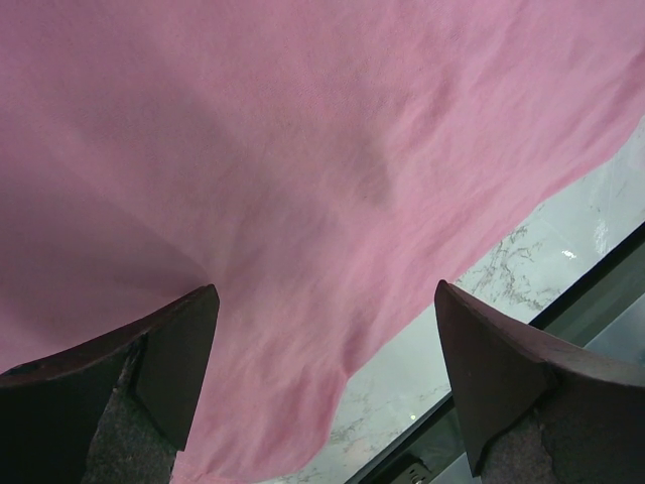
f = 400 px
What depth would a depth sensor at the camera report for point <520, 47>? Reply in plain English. It's roughly 6.4 inches from the lens.
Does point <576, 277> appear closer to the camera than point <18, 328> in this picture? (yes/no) No.
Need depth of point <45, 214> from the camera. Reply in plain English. 4.4 inches from the camera.
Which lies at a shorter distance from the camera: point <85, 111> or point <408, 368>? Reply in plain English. That would be point <85, 111>.
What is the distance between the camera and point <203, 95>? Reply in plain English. It's roughly 4.5 inches from the lens.
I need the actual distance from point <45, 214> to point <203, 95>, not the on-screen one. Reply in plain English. It comes to 2.2 inches.
